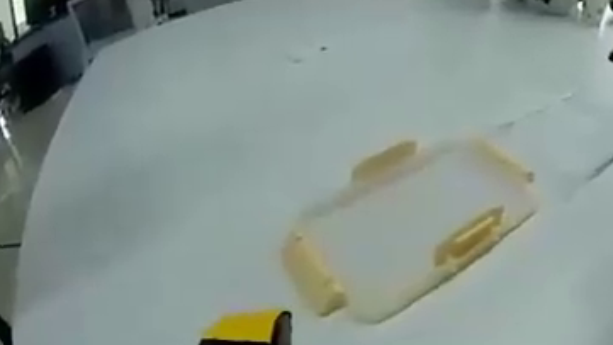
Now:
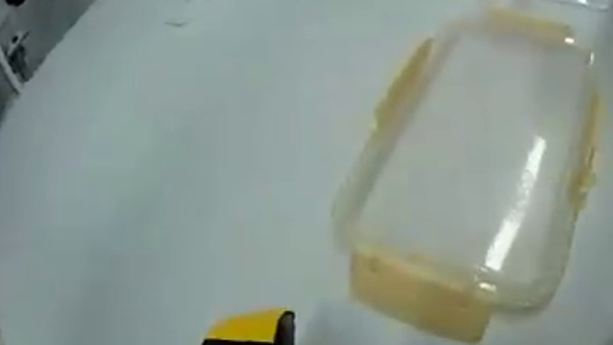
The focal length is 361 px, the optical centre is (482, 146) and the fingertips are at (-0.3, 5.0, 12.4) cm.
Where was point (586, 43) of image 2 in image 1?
[538, 191]
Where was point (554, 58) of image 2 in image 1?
[506, 192]
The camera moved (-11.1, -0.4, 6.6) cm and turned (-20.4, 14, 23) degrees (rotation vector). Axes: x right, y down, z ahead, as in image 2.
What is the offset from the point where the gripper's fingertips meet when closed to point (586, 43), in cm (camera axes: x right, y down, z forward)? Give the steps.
In image 1: (538, 191)
Lens distortion: small
Corrected for the turn = (538, 191) rotated by (20.4, -14, -23) degrees = (438, 56)
Shift in x = 438 - 586 = -148 px
Pixels from centre = 438 - 482 = -44 px
Depth = (focal length * move right - pixels from centre * move ahead) / shift = (361 * (-11.1) - (-44) * 6.6) / (-148) = (-4007.1 - (-290.4)) / (-148) = -3716.7 / (-148) = 25.1 cm
Right of the camera ~ 7.7 cm
Down from the camera ~ -7.6 cm
From the fingertips = (right, down, depth) - fingertips = (7.7, -7.6, 25.1) - (-0.3, 5.0, 12.4) = (8.0, -12.6, 12.7) cm
If I closed now, would that point be between the fingertips? no
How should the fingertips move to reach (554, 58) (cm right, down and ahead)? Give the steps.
In image 1: (506, 192)
Lens distortion: small
Corrected for the turn = (506, 192) rotated by (20.4, -14, -23) degrees = (408, 69)
Shift in x = 408 - 554 = -146 px
Pixels from centre = 408 - 482 = -74 px
Depth = (focal length * move right - pixels from centre * move ahead) / shift = (361 * (-11.1) - (-74) * 6.6) / (-146) = (-4007.1 - (-488.4)) / (-146) = -3518.7 / (-146) = 24.1 cm
Right of the camera ~ 4.9 cm
Down from the camera ~ -6.1 cm
From the fingertips = (right, down, depth) - fingertips = (4.9, -6.1, 24.1) - (-0.3, 5.0, 12.4) = (5.2, -11.1, 11.7) cm
If I closed now, would that point be between the fingertips? no
